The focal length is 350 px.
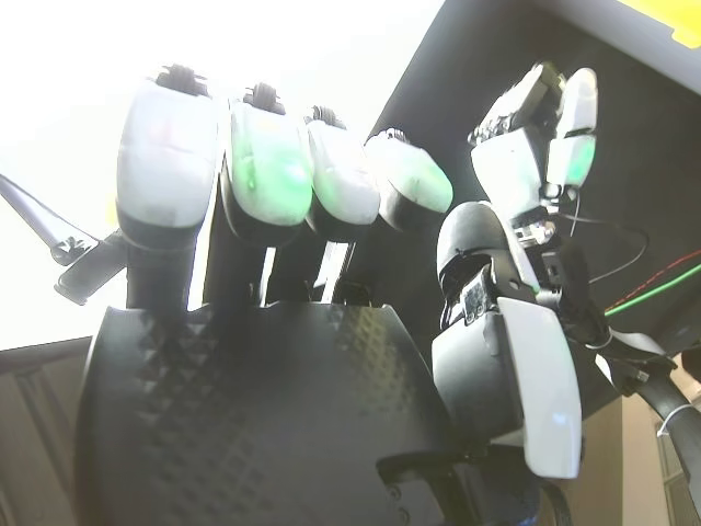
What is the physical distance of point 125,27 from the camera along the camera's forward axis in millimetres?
290

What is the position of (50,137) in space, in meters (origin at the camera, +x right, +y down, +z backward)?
(-0.271, -0.130, -0.296)

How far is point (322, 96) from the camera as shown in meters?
0.484

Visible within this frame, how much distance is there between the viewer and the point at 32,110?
280mm

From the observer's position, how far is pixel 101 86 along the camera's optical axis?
0.302 m

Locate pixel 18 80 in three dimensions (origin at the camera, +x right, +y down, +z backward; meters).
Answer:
(-0.272, -0.165, -0.263)

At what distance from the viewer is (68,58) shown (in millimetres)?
277

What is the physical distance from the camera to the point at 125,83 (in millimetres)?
314

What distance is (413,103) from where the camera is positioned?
607 millimetres

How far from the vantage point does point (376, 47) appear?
48.9 cm

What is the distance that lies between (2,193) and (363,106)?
18.24 inches

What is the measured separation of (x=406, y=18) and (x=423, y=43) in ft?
0.186

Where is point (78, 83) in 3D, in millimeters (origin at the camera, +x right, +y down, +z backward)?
(-242, -175, -291)

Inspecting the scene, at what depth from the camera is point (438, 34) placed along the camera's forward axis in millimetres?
539
